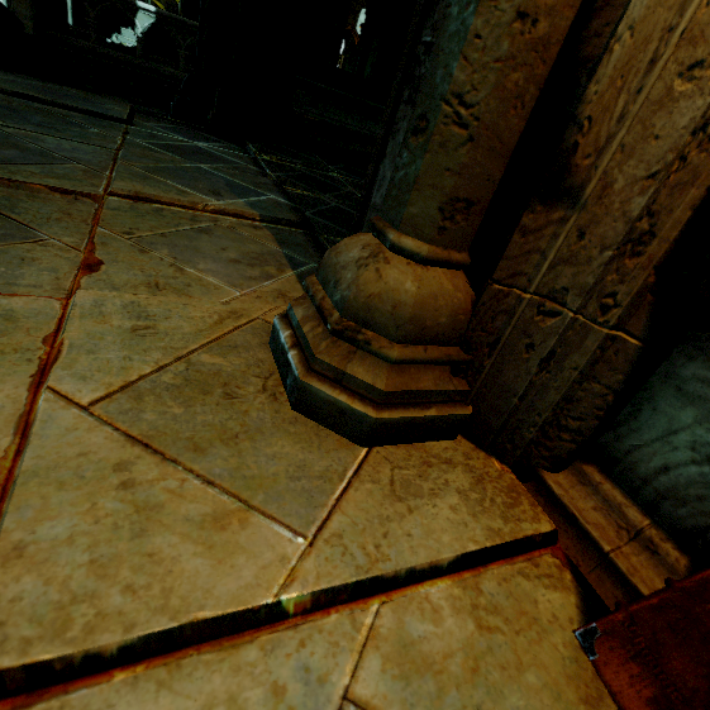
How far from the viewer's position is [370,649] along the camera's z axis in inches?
24.0

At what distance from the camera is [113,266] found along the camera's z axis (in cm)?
129

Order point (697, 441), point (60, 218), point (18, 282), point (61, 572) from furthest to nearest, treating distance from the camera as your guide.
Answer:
point (60, 218)
point (18, 282)
point (697, 441)
point (61, 572)

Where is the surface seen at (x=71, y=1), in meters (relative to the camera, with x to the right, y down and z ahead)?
(-9.17, -11.45, 12.78)

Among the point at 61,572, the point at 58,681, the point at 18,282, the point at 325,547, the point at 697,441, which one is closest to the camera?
the point at 58,681

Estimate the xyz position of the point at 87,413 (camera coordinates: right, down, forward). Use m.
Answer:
(-0.50, 0.11, 0.76)

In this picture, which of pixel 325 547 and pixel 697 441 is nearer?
pixel 325 547

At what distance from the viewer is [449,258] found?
0.85 m

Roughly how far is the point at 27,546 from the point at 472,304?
0.86 metres

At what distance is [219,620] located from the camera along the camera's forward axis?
1.83 ft

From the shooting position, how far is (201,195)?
2020 mm

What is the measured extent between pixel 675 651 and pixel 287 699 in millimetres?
589

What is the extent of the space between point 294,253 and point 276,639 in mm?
1543

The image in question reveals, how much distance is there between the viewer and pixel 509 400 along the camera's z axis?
949 millimetres

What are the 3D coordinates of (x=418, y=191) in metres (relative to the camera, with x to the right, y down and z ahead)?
(0.13, -0.33, 0.80)

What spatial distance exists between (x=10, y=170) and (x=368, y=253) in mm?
1775

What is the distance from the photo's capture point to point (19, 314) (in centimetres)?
98

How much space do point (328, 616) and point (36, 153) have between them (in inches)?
95.6

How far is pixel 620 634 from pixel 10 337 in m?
1.33

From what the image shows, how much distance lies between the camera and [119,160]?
2150mm

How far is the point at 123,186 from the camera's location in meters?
1.79

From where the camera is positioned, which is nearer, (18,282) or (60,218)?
(18,282)

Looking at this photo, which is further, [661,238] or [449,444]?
[449,444]
